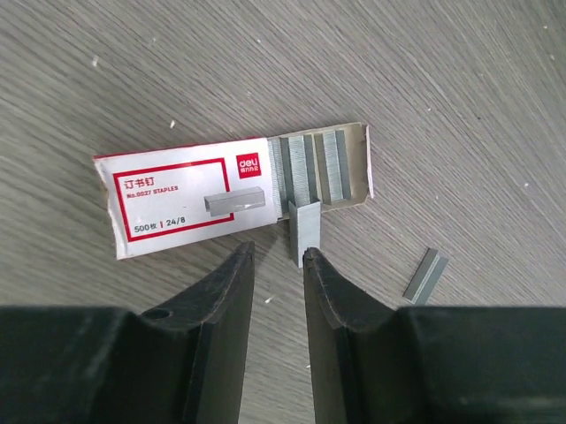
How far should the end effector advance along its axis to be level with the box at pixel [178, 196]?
1.0 centimeters
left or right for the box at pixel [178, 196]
left
